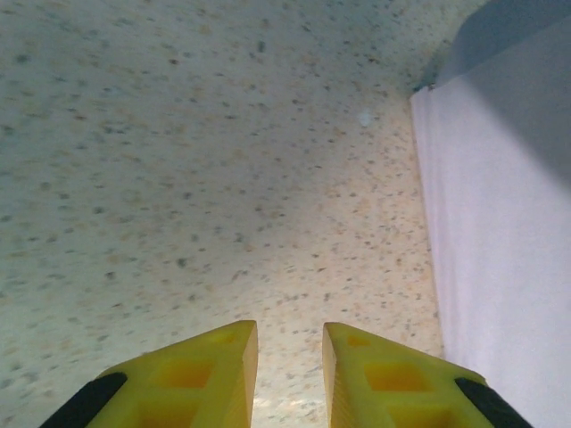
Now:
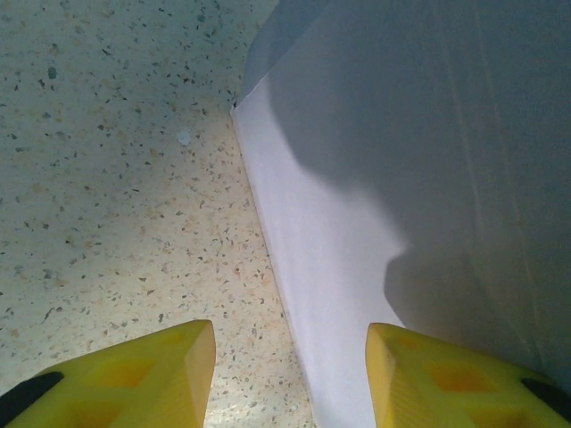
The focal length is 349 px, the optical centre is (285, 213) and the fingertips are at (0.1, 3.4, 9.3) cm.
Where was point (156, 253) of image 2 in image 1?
[329, 232]
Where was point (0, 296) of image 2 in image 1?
[202, 252]
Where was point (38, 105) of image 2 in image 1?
[247, 77]
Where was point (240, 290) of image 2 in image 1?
[399, 282]
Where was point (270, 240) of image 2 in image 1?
[433, 234]
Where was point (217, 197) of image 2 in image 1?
[388, 183]
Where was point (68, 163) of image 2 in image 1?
[265, 134]
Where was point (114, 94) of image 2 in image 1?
[309, 70]
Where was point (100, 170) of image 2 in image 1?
[290, 143]
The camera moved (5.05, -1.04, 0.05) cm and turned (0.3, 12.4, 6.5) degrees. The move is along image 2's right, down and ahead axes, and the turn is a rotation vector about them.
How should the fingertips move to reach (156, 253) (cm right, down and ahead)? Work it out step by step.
Same point in image 1: (329, 232)
Lens distortion: small
With the camera's turn undone = (329, 232) rotated by (-0.3, -12.4, -6.5) degrees = (255, 233)
Parallax in x = 255 − 156 = 99 px
Pixels from centre = 255 − 285 = -30 px
Depth = (focal length × move right − pixels from centre × move ahead) / parallax = (349 × 5.05 − (-30) × 0.05) / 99 = (1762.45 − (-1.5)) / 99 = 1763.95 / 99 = 17.8 cm
Right of the camera = (x − centre x) × depth / focal length = (156 − 285) × 17.8 / 349 = -6.6 cm
Down from the camera = (y − centre y) × depth / focal length = (253 − 213) × 17.8 / 349 = 2.0 cm
Offset = (right, down, depth) − fingertips = (-6.6, 2.0, 17.8) − (0.1, 3.4, 9.3) = (-6.7, -1.4, 8.5) cm
Between the fingers? no
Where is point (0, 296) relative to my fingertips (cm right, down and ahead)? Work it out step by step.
Same point in image 1: (202, 252)
Lens distortion: small
With the camera's turn undone = (202, 252) rotated by (-0.3, -12.4, -6.5) degrees = (122, 271)
Parallax in x = 122 − 0 = 122 px
Pixels from centre = 122 − 285 = -163 px
Depth = (focal length × move right − pixels from centre × move ahead) / parallax = (349 × 5.05 − (-163) × 0.05) / 122 = (1762.45 − (-8.15)) / 122 = 1770.6 / 122 = 14.5 cm
Right of the camera ≈ -12.0 cm
Down from the camera ≈ 3.5 cm
Offset = (right, down, depth) − fingertips = (-12.0, 3.5, 14.5) − (0.1, 3.4, 9.3) = (-12.1, 0.1, 5.2) cm
Between the fingers? no
